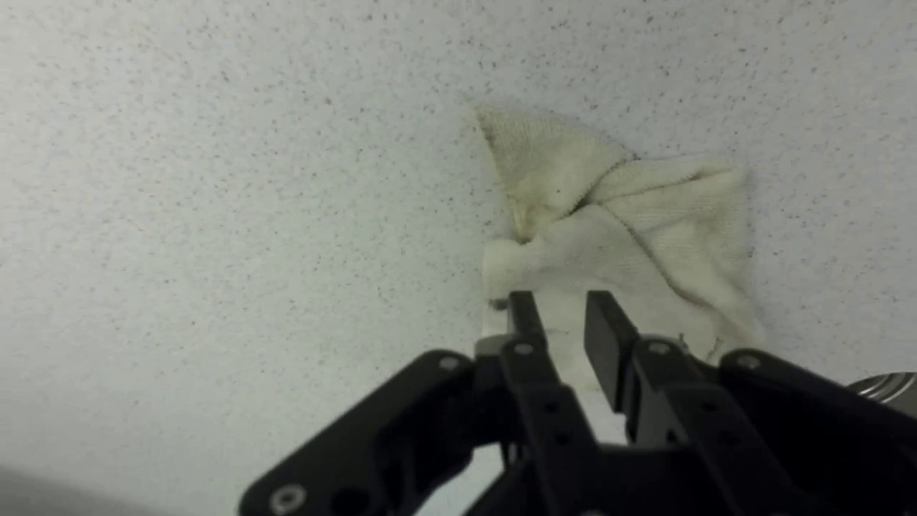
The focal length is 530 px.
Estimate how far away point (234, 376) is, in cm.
37.1
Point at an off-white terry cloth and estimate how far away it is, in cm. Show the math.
Position in the image: (650, 244)
Opposite edges: (485, 248), (746, 241)
Size in the image = √((746 − 485)² + (248 − 241)²) = 261 px
Actual size ≈ 13.8 cm
Distance from the camera = focal length × actual size / size in the image = 530 × 13.8 / 261 = 28.0 cm
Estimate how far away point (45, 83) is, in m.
0.258
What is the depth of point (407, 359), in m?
0.346
